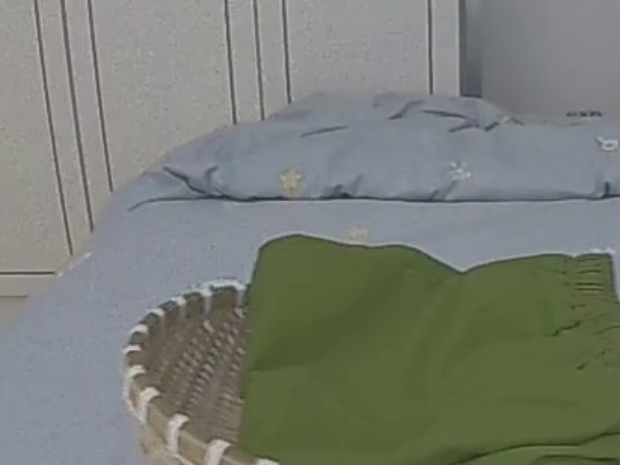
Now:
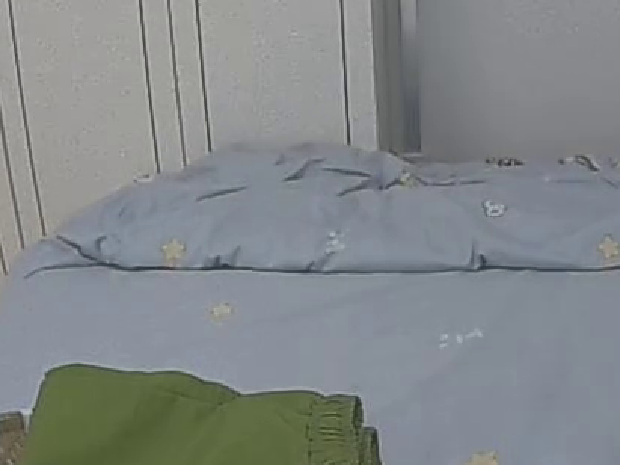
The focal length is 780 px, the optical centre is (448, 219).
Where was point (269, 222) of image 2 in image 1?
[386, 154]
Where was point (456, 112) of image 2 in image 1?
[521, 75]
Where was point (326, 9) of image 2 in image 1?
out of view
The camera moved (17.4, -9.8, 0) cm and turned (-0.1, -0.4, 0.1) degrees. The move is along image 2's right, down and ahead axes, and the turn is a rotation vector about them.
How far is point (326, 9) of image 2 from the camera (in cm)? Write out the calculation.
Match in image 1: out of view, so can't triangulate
Estimated depth ≈ 145.3 cm
